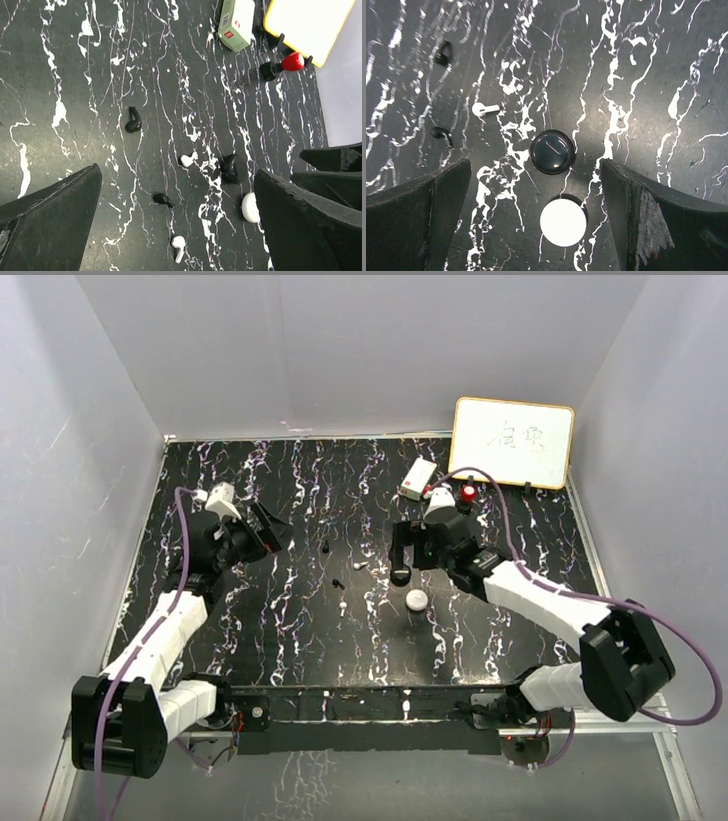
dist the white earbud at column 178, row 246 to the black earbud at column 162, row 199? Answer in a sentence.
The distance from the white earbud at column 178, row 246 to the black earbud at column 162, row 199 is 6.5 cm.
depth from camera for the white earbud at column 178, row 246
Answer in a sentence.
From the look of it, the white earbud at column 178, row 246 is 32.7 cm from the camera.
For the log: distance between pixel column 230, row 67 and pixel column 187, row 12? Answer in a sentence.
The straight-line distance between pixel column 230, row 67 and pixel column 187, row 12 is 12.4 cm.
